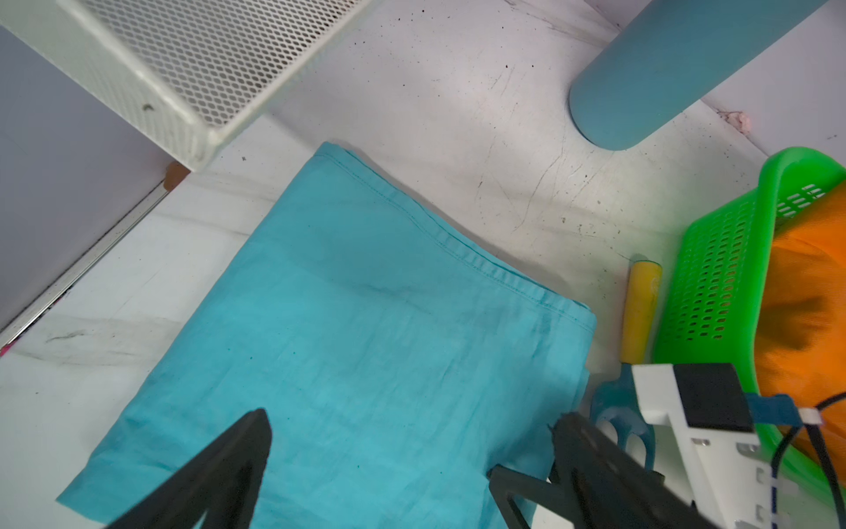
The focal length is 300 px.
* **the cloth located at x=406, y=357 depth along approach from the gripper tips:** 0.10 metres.
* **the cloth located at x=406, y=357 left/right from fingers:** Left 0.01 metres.
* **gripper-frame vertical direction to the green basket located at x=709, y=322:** Down.
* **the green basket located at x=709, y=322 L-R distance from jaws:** Right 0.25 metres.
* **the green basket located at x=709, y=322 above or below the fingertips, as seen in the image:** Above.
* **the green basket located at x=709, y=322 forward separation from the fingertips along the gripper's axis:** 0.14 metres.
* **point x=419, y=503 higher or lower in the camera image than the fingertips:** Lower.
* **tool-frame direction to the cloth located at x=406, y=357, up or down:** Down.
